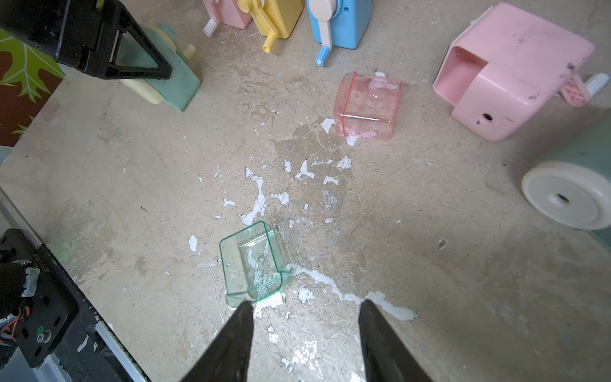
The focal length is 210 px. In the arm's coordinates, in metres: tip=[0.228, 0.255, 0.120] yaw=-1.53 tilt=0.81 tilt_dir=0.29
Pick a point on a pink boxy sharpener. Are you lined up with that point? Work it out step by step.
Pink boxy sharpener: at (515, 72)
Where the gripper would land, going straight down: (335, 289)
Error right in the picture ~ 0.141 m
Error up in the picture ~ 0.141 m
Picture right, in the arm's axes = (cos(yaw), sin(yaw)) = (cos(-1.53), sin(-1.53)) = (0.041, -0.999)
Picture up, in the arm's axes = (-sin(yaw), cos(yaw)) = (0.999, 0.041)
Move = error right * picture right + error up * picture up = 0.141 * (0.041, -0.999) + 0.141 * (0.999, 0.041) = (0.147, -0.135) m
Target = tip + move = (0.228, 0.255) + (0.147, -0.135) = (0.375, 0.120) m
Distance to move = sqrt(0.147**2 + (-0.135)**2) = 0.200 m
Lined up (within 0.02 m)? 0.200 >= 0.02, so no
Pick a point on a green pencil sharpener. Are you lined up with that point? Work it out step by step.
Green pencil sharpener: at (179, 89)
Where the gripper would land, going straight down: (335, 289)
Error right in the picture ~ -0.195 m
Error up in the picture ~ 0.226 m
Picture right, in the arm's axes = (cos(yaw), sin(yaw)) = (cos(-1.53), sin(-1.53)) = (0.041, -0.999)
Picture up, in the arm's axes = (-sin(yaw), cos(yaw)) = (0.999, 0.041)
Move = error right * picture right + error up * picture up = -0.195 * (0.041, -0.999) + 0.226 * (0.999, 0.041) = (0.218, 0.204) m
Target = tip + move = (0.228, 0.255) + (0.218, 0.204) = (0.446, 0.459) m
Distance to move = sqrt(0.218**2 + 0.204**2) = 0.299 m
Lined up (within 0.02 m)? 0.299 >= 0.02, so no
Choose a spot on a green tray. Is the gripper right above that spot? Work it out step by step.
Green tray: at (253, 260)
Where the gripper would land, going straight down: (335, 289)
Error right in the picture ~ -0.085 m
Error up in the picture ~ 0.023 m
Picture right, in the arm's axes = (cos(yaw), sin(yaw)) = (cos(-1.53), sin(-1.53)) = (0.041, -0.999)
Picture up, in the arm's axes = (-sin(yaw), cos(yaw)) = (0.999, 0.041)
Move = error right * picture right + error up * picture up = -0.085 * (0.041, -0.999) + 0.023 * (0.999, 0.041) = (0.019, 0.086) m
Target = tip + move = (0.228, 0.255) + (0.019, 0.086) = (0.247, 0.341) m
Distance to move = sqrt(0.019**2 + 0.086**2) = 0.088 m
Lined up (within 0.02 m)? 0.088 >= 0.02, so no
